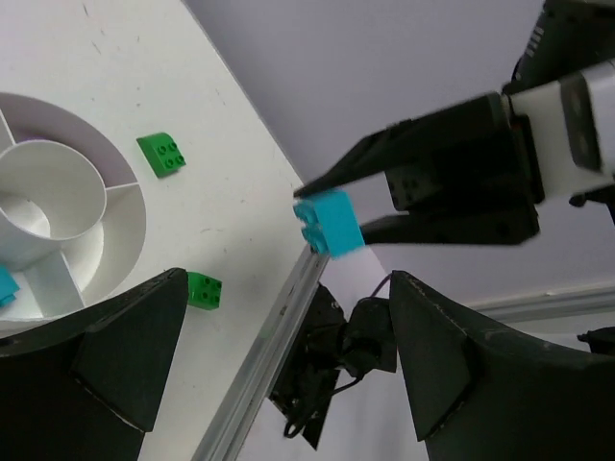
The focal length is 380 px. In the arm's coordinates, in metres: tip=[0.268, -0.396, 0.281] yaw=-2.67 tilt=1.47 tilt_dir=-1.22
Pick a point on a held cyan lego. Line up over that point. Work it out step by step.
Held cyan lego: pixel (329, 222)
Where the gripper would land: (41, 360)
Offset right in the image ≈ 0.037 m
Offset up in the image ≈ 0.045 m
Image right, in the arm's axes = (cos(yaw), sin(yaw)) = (cos(-2.67), sin(-2.67)) = (-0.891, -0.454)
Image up, in the arm's axes = (-sin(yaw), cos(yaw)) = (0.454, -0.891)
Move = offset right × image right + offset up × image up = 0.037 × (-0.891, -0.454) + 0.045 × (0.454, -0.891) = (-0.013, -0.057) m
Goal = tip + move = (0.268, -0.396) + (-0.013, -0.057) = (0.255, -0.453) m
Distance to move = √((-0.013)² + (-0.057)²) = 0.058 m
Lined up before moving (within 0.02 m)? 0.058 ≥ 0.02, so no
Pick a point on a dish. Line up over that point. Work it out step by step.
Dish: pixel (135, 220)
Where the gripper would land: (41, 360)
Offset right in the image ≈ 0.007 m
Offset up in the image ≈ 0.099 m
Image right, in the arm's axes = (cos(yaw), sin(yaw)) = (cos(-2.67), sin(-2.67)) = (-0.891, -0.454)
Image up, in the arm's axes = (-sin(yaw), cos(yaw)) = (0.454, -0.891)
Move = offset right × image right + offset up × image up = 0.007 × (-0.891, -0.454) + 0.099 × (0.454, -0.891) = (0.039, -0.091) m
Goal = tip + move = (0.268, -0.396) + (0.039, -0.091) = (0.307, -0.487) m
Distance to move = √(0.039² + (-0.091)²) = 0.099 m
Lined up before moving (within 0.02 m)? 0.099 ≥ 0.02, so no
